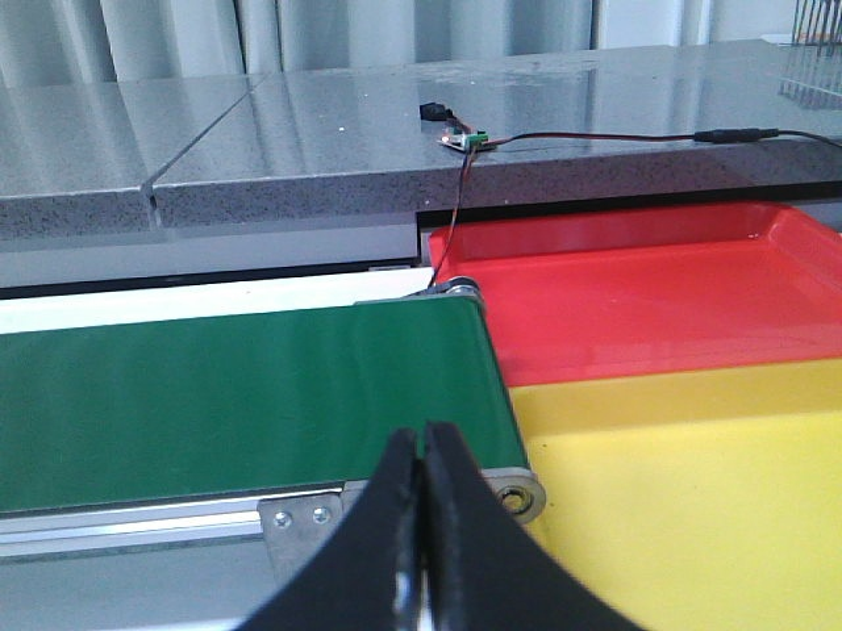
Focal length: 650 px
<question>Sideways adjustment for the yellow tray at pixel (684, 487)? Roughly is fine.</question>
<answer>Approximately 13 centimeters to the right.</answer>
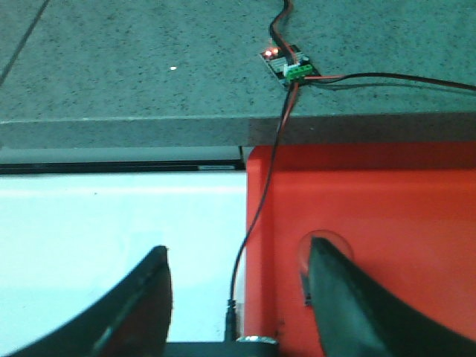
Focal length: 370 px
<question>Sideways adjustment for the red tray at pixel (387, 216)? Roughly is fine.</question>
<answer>Approximately 13 centimeters to the right.</answer>
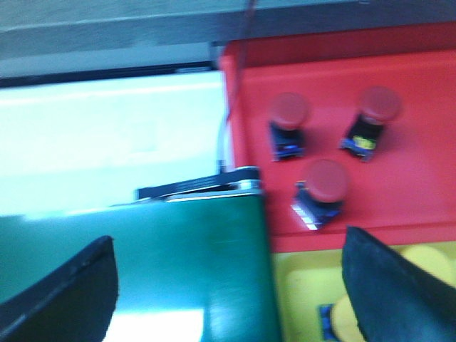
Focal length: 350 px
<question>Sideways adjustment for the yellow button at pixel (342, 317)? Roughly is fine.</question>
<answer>Approximately 8 centimeters to the right.</answer>
